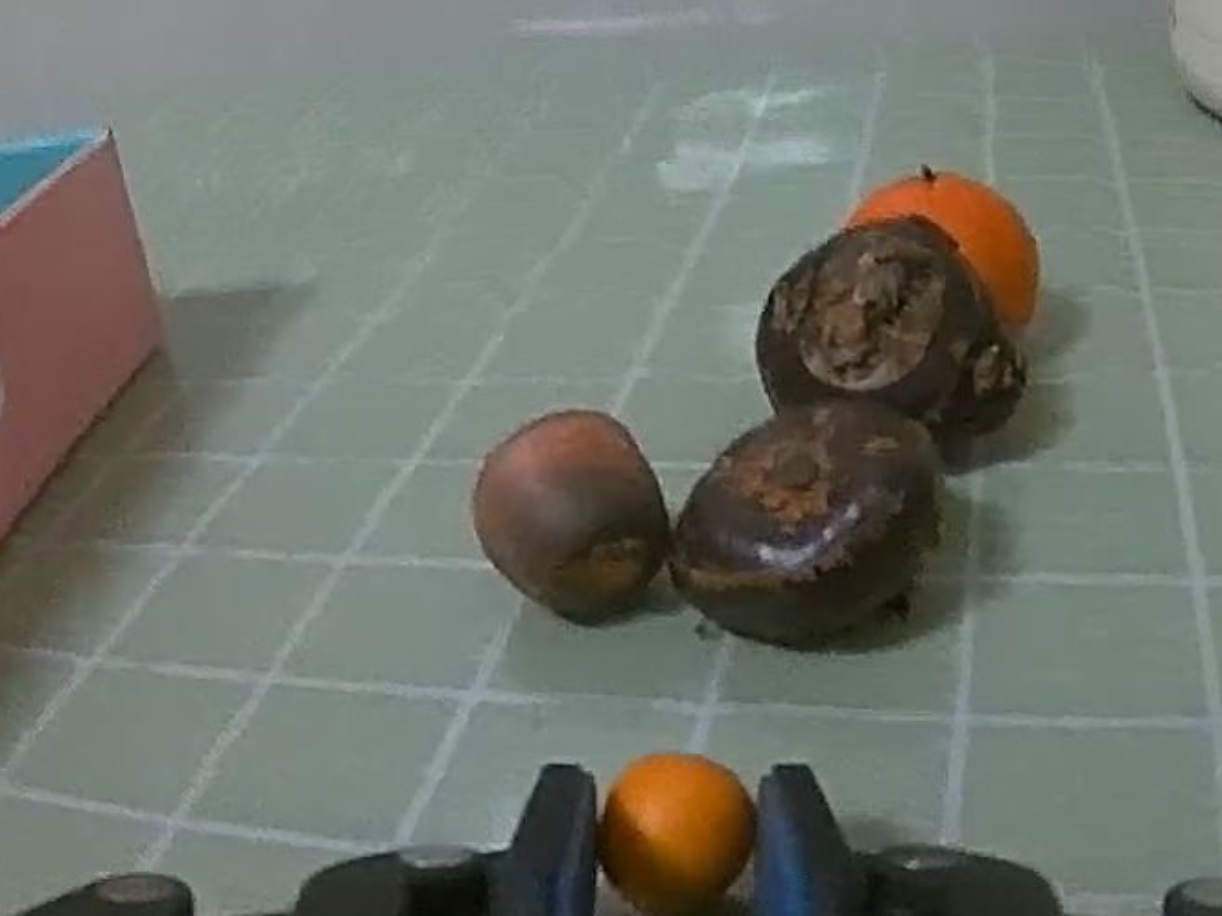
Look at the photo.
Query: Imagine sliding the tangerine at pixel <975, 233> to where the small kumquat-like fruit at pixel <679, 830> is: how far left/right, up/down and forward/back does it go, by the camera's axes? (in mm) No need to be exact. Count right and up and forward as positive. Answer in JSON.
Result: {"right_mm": -56, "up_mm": -80, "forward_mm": -122}
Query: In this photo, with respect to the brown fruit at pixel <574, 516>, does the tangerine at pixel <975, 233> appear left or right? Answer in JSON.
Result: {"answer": "right"}
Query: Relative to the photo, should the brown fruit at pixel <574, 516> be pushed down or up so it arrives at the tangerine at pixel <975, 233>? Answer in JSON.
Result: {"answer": "up"}
